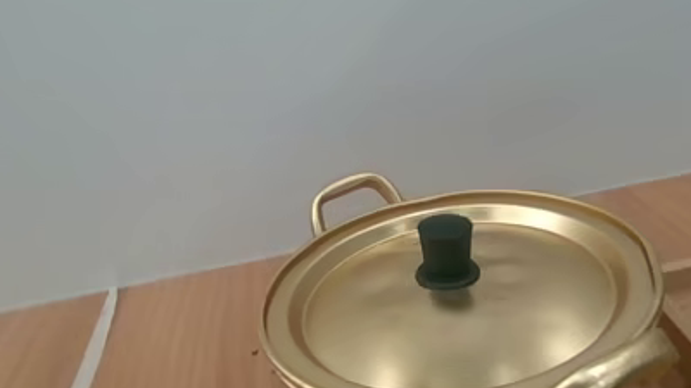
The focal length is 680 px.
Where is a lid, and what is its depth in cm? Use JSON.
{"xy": [448, 307], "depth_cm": 27.2}
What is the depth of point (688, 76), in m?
0.477
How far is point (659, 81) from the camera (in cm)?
47.6
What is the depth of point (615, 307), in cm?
26.3
